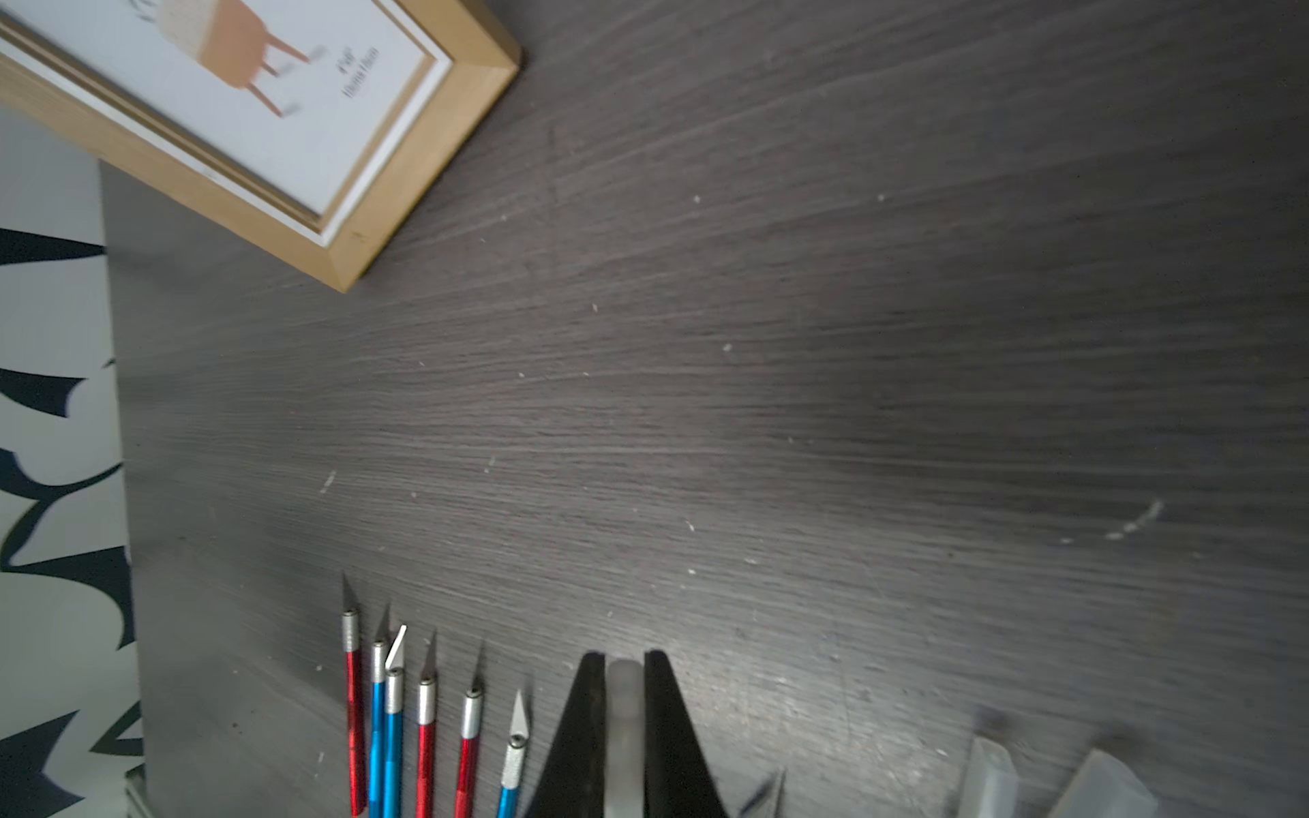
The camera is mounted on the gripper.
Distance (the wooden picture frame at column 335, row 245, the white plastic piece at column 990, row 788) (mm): 303
